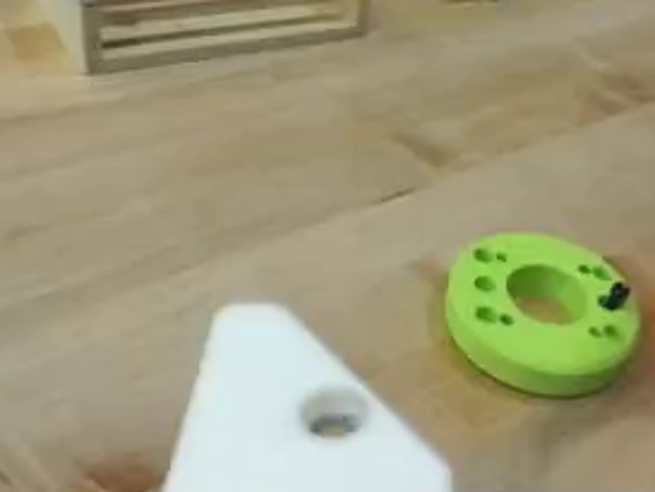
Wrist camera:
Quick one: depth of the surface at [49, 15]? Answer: approximately 54.5 cm
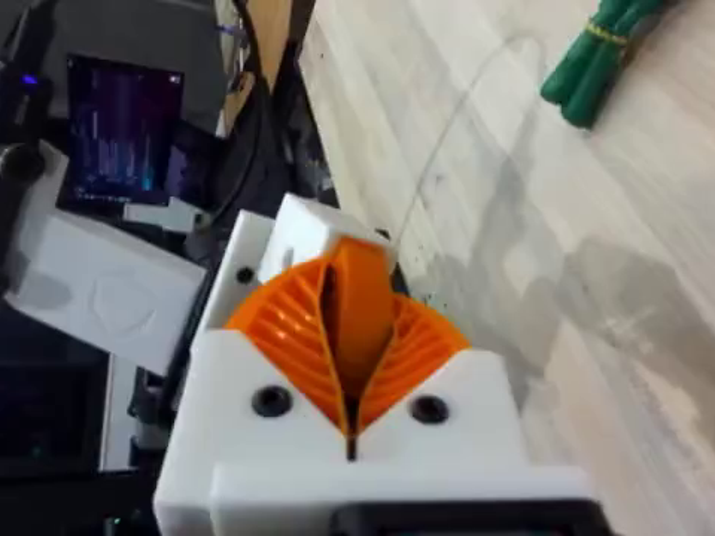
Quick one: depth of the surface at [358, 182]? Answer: approximately 58.0 cm
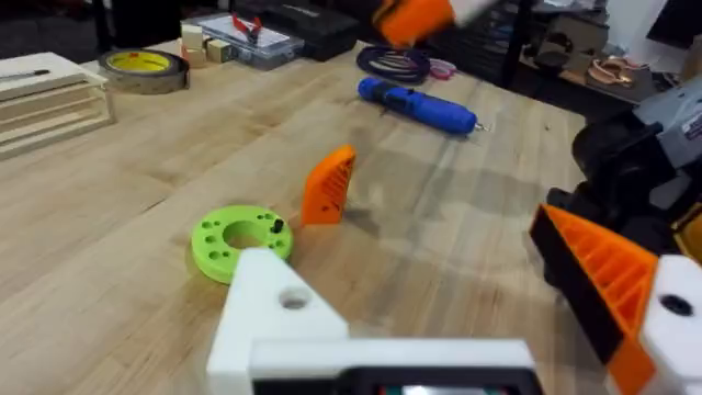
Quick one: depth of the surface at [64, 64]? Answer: approximately 47.3 cm
